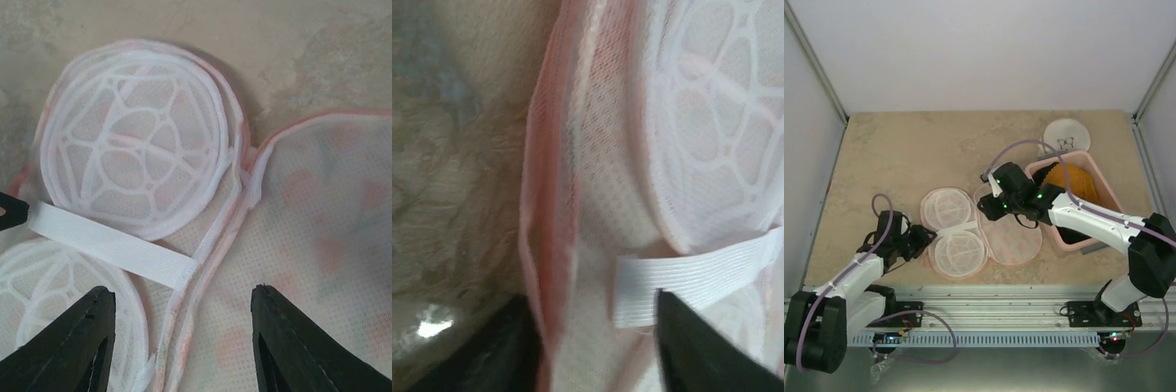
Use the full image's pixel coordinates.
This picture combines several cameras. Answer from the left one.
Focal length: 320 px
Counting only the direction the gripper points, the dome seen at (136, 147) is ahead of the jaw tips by 17.5 centimeters.
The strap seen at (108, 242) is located 14.1 centimeters from the end effector's fingertips.
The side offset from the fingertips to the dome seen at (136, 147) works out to 3.9 centimeters to the left.
